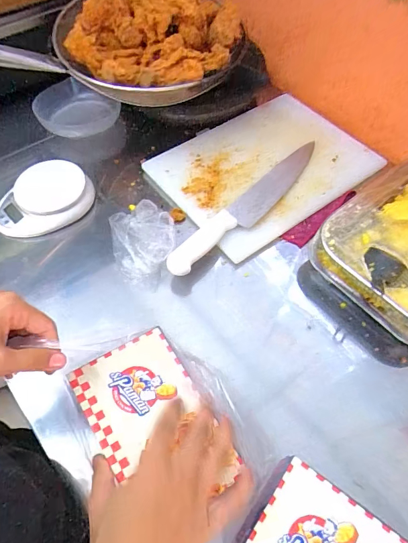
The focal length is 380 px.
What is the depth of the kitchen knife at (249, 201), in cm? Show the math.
Opposite edges: (167, 270), (313, 152)
Physical size across the line of sight ≈ 28.8 cm
Apparent size = √((313 - 167)² + (270 - 152)²) = 188 px
Distance from the camera = focal length × physical size / apparent size = 380 × 28.8 / 188 = 58.2 cm
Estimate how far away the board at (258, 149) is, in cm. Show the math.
Opposite edges: (143, 169), (385, 161)
Physical size across the line of sight ≈ 41.6 cm
Apparent size = √((385 - 143)² + (169 - 161)²) = 242 px
Distance from the camera = focal length × physical size / apparent size = 380 × 41.6 / 242 = 65.3 cm
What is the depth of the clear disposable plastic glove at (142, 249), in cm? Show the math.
Opposite edges: (145, 199), (145, 288)
Physical size across the line of sight ≈ 13.1 cm
Apparent size = 288 - 199 = 89 px
Distance from the camera = focal length × physical size / apparent size = 380 × 13.1 / 89 = 55.9 cm
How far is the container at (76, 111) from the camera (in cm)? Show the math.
Opposite edges: (31, 107), (120, 107)
Physical size across the line of sight ≈ 17.1 cm
Apparent size = 120 - 31 = 89 px
Distance from the camera = focal length × physical size / apparent size = 380 × 17.1 / 89 = 73.0 cm
